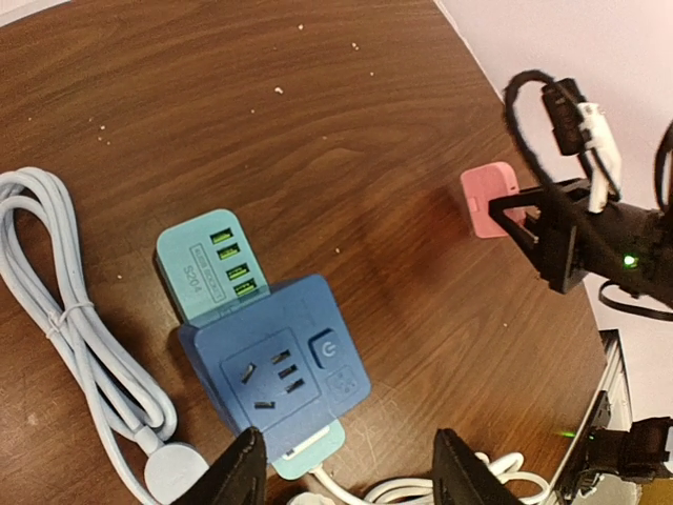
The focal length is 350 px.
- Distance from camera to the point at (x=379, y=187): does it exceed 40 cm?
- no
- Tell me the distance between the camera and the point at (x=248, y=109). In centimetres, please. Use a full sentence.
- The range from the camera to the point at (x=248, y=109) is 24.0 cm.
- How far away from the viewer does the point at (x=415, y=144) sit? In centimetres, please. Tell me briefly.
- The point at (x=415, y=144) sits 31.9 cm from the camera.
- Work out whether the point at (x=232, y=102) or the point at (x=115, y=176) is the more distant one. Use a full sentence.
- Depth comparison of the point at (x=232, y=102) and the point at (x=115, y=176): the farther is the point at (x=232, y=102).
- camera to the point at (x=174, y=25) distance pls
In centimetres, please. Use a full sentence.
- The z-distance from the camera to the point at (x=174, y=25) is 21.8 cm.
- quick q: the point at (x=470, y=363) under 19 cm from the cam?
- no
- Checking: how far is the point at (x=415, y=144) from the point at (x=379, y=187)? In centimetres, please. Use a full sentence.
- The distance of the point at (x=415, y=144) from the point at (x=379, y=187) is about 7.2 cm.
